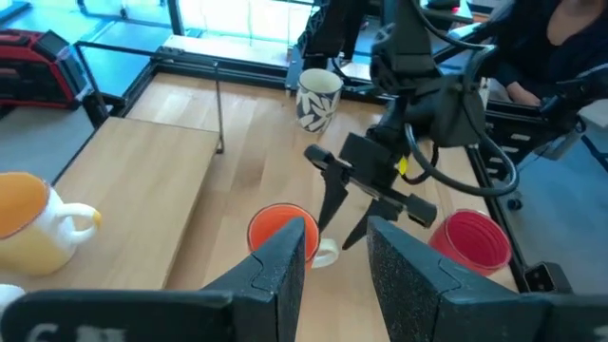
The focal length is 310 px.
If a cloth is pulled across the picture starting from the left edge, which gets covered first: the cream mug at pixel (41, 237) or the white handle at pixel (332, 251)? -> the cream mug
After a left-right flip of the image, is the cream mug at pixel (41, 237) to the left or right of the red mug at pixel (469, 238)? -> right
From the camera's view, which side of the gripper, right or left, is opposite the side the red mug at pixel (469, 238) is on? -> left
